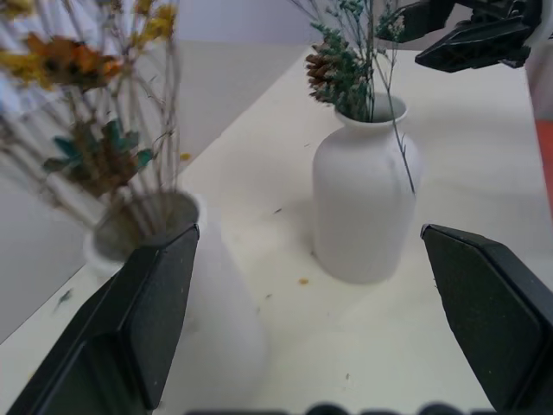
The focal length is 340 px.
Need depth of the spot at pixel x=360, y=54 from the camera. (in mm)
Approximately 205 mm.

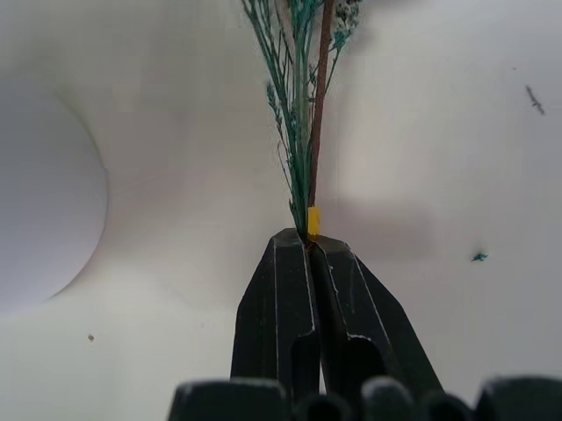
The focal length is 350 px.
Need depth of the spot at pixel x=217, y=57 from the camera. (in mm)
Approximately 118 mm.

